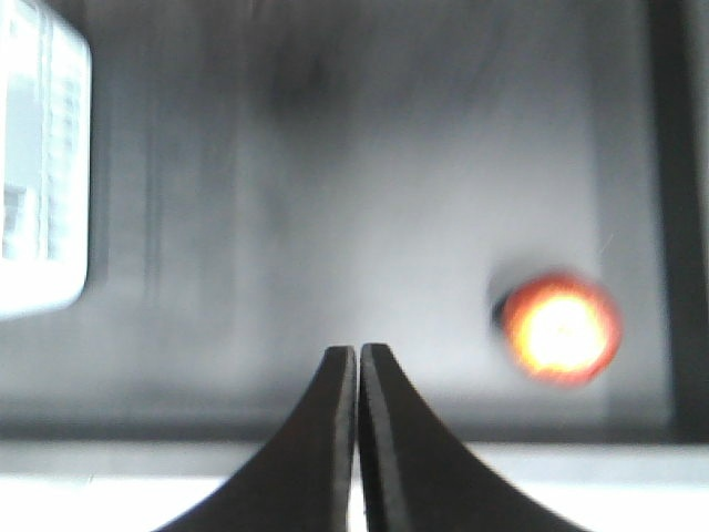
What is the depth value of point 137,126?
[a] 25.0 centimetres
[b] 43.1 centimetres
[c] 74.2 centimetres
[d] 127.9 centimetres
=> [b]
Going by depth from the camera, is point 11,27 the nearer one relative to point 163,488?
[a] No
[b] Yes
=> [b]
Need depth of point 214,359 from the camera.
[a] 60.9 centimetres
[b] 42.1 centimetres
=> [b]
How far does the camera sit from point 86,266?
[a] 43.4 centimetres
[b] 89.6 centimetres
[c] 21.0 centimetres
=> [a]
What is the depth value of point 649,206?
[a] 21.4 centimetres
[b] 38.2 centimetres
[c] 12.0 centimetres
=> [b]
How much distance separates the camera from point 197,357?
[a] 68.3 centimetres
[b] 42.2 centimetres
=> [b]
